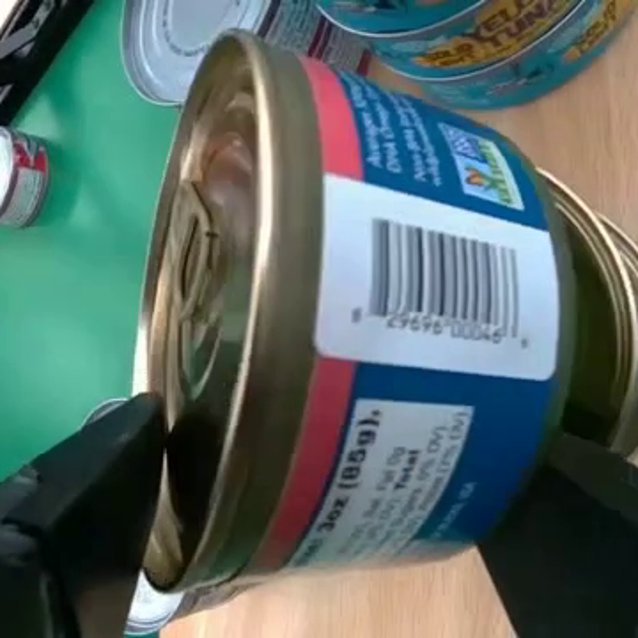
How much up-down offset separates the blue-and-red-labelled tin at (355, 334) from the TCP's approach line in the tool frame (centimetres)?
Aligning the fingers with the blue-and-red-labelled tin at (355, 334), as seen in the wrist camera, takes a vertical move of 3.2 centimeters up.
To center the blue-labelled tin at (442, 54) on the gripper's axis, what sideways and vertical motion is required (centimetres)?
Depth aside, aligning with the blue-labelled tin at (442, 54) needs a move of 4.4 centimeters to the right and 6.9 centimeters up.
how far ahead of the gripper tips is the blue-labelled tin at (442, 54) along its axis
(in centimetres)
The gripper's remaining advance to be level with the blue-labelled tin at (442, 54) is 8.5 centimeters.
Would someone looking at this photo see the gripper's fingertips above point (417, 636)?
Yes.
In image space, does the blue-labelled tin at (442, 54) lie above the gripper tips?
Yes.
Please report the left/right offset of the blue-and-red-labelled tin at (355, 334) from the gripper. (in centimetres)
The sideways correction needed to align the end effector with the blue-and-red-labelled tin at (355, 334) is 0.1 centimeters to the right.
